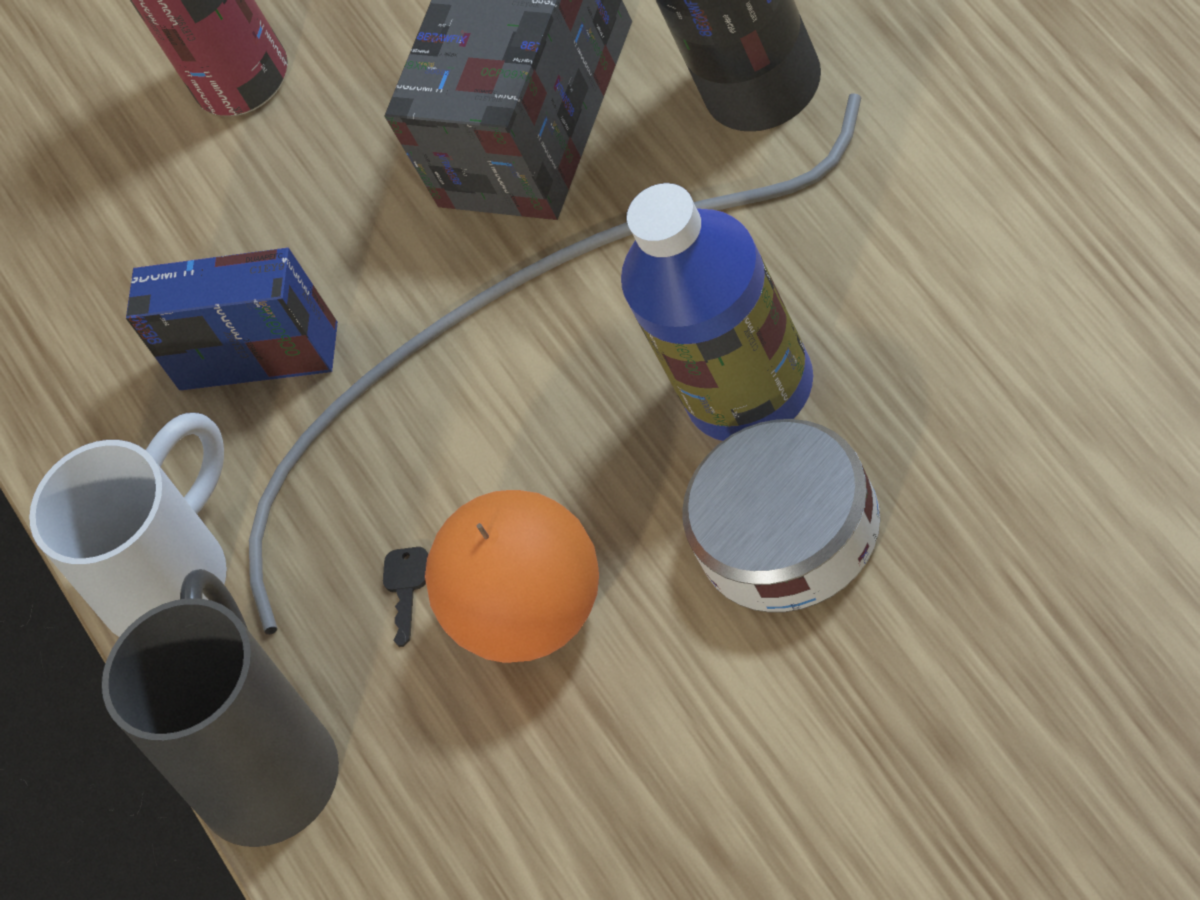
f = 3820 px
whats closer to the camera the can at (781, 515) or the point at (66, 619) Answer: can at (781, 515)
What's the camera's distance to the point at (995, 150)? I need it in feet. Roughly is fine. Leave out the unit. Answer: 6
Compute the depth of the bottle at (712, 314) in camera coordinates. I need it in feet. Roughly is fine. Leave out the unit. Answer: 6
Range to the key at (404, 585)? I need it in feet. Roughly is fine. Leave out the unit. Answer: 6
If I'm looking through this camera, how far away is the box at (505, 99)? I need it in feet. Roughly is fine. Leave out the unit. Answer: 6
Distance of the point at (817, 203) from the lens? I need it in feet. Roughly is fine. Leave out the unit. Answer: 6
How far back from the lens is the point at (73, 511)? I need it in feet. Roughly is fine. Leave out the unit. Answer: 6
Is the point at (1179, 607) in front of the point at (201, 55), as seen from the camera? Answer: Yes.
